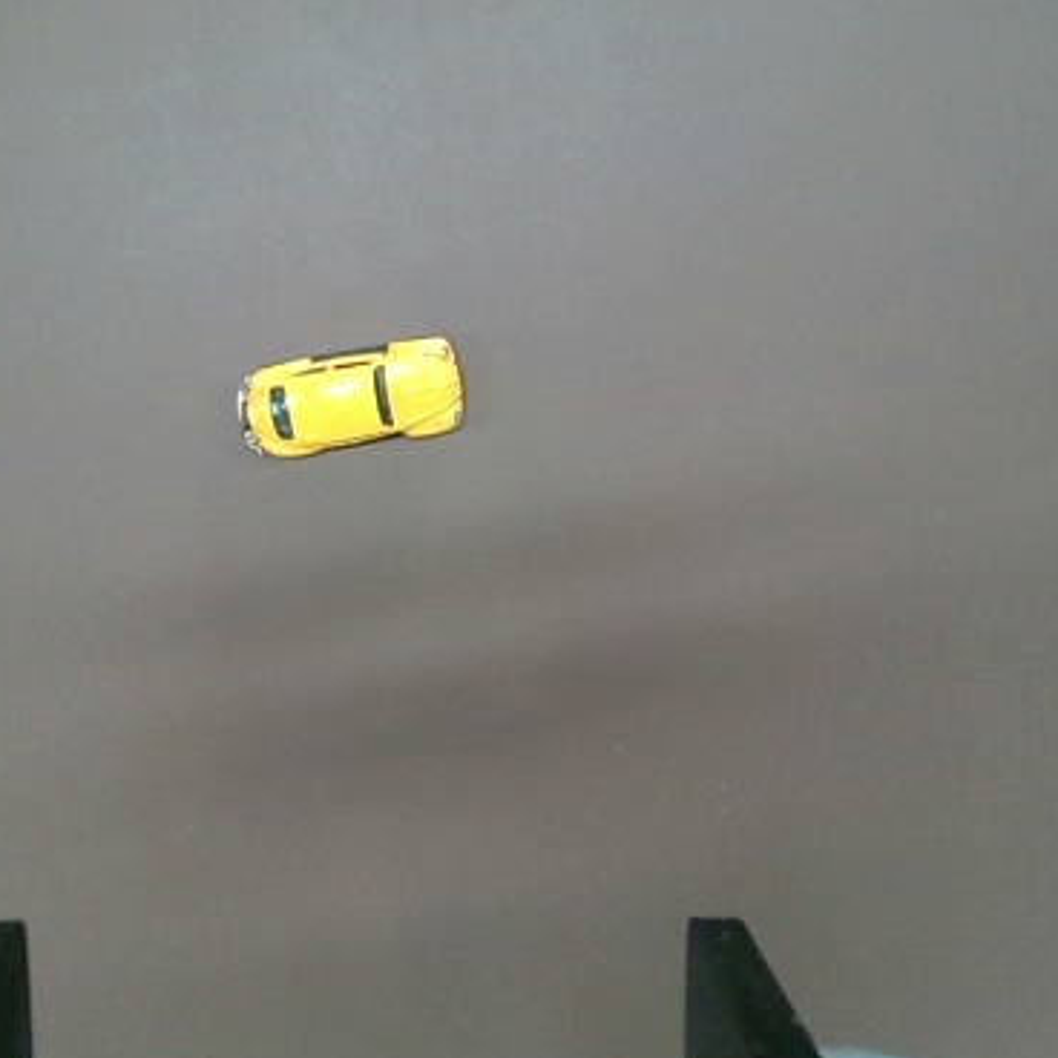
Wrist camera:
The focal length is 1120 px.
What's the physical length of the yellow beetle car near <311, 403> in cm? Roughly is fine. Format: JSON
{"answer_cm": 11}
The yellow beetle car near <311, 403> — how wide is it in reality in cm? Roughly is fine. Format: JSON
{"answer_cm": 4}
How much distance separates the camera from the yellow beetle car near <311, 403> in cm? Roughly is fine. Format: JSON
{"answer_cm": 53}
